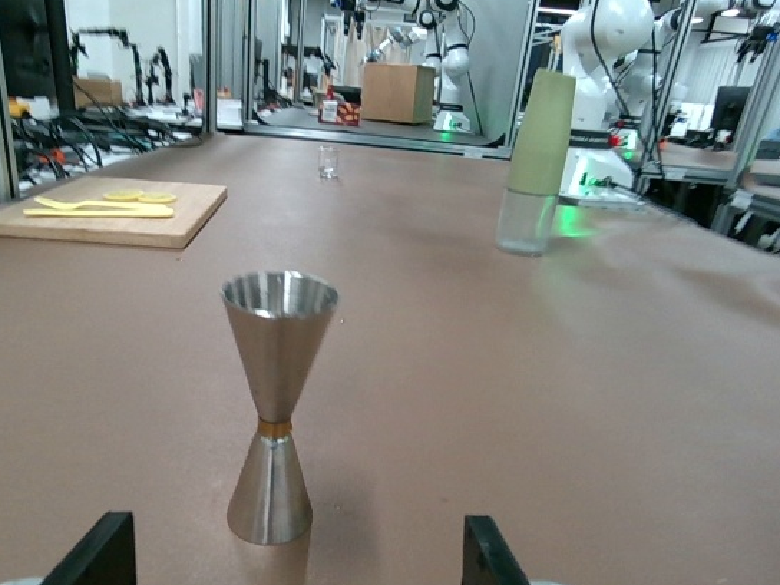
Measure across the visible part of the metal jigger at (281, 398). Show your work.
Real span ≈ 12.3 cm
Endpoints: (279, 273), (285, 542)
Span in pixels = √((285 − 279)² + (542 − 273)²) = 269 px
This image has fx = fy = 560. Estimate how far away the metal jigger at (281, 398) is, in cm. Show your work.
Distance from the camera = focal length × real span / span in pixels = 560 × 12.3 / 269 = 25.6 cm
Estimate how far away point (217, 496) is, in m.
0.276
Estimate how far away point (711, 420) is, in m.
0.386
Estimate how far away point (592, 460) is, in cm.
33.1
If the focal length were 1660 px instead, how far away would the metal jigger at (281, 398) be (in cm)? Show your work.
Distance from the camera = focal length × real span / span in pixels = 1660 × 12.3 / 269 = 75.9 cm
